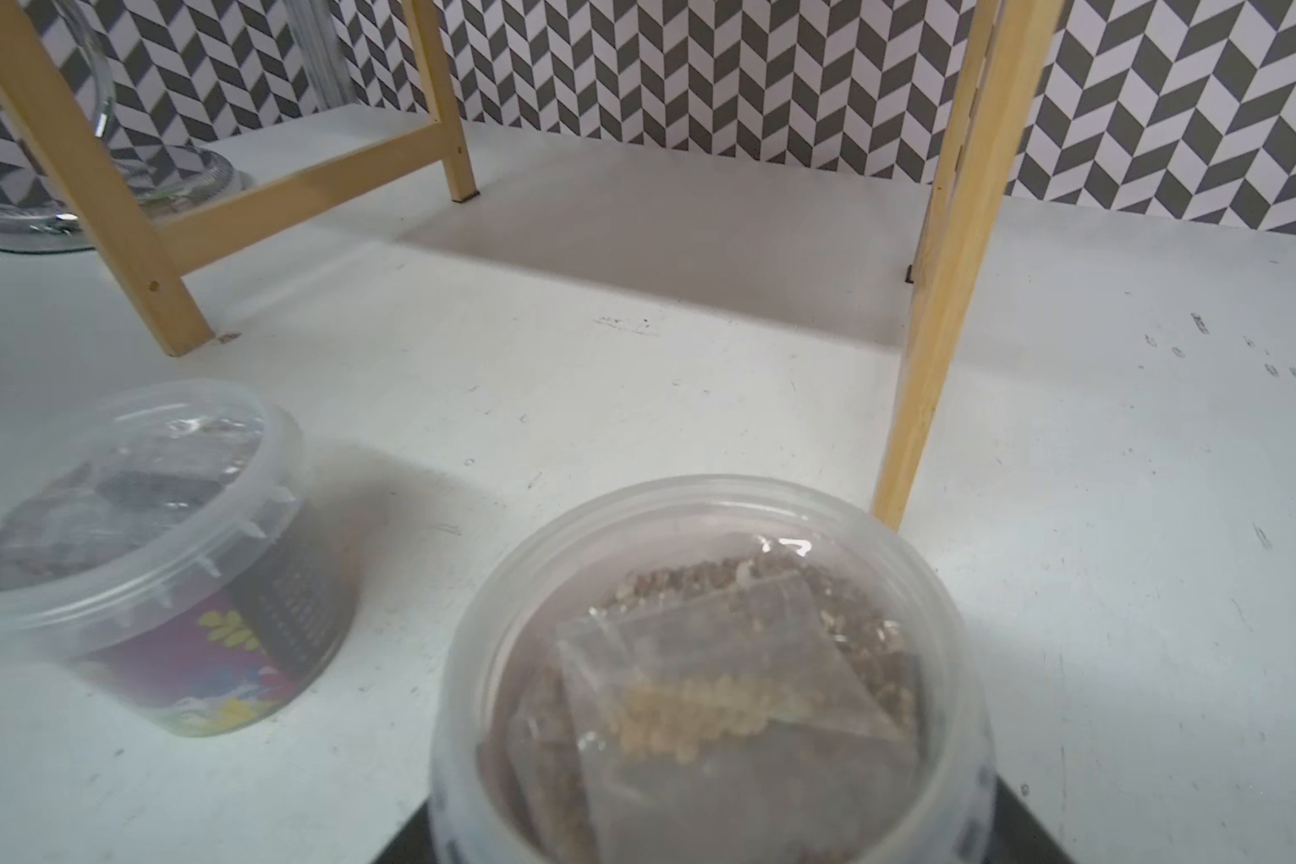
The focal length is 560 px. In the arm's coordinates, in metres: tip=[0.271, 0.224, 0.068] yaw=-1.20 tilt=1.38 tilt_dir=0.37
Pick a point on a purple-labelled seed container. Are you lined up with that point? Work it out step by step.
Purple-labelled seed container: pixel (127, 553)
Spot straight below the gripper: (685, 858)
Error right in the image ≈ -0.121 m
Error up in the image ≈ 0.032 m
Image right, in the arm's axes = (cos(yaw), sin(yaw)) = (cos(-1.20), sin(-1.20)) = (0.362, -0.932)
Image up, in the arm's axes = (-sin(yaw), cos(yaw)) = (0.932, 0.362)
Move = error right × image right + error up × image up = -0.121 × (0.362, -0.932) + 0.032 × (0.932, 0.362) = (-0.014, 0.124) m
New position = tip + move = (0.271, 0.224) + (-0.014, 0.124) = (0.257, 0.348) m
Distance to move = √((-0.014)² + 0.124²) = 0.125 m
Lined up (within 0.02 m)? 0.125 ≥ 0.02, so no
